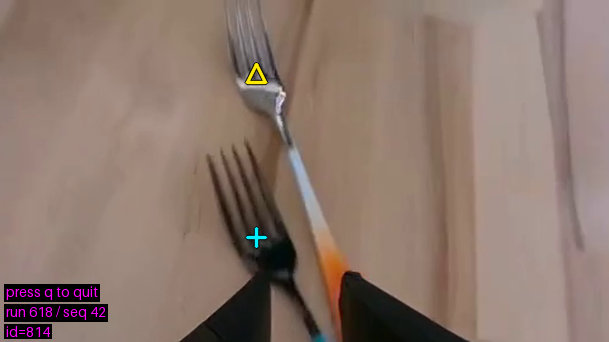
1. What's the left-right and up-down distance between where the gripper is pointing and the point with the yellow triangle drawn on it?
1.9 cm left; 5.6 cm up
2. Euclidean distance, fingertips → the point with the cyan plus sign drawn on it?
5.6 cm
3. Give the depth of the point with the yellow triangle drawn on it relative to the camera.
19.0 cm
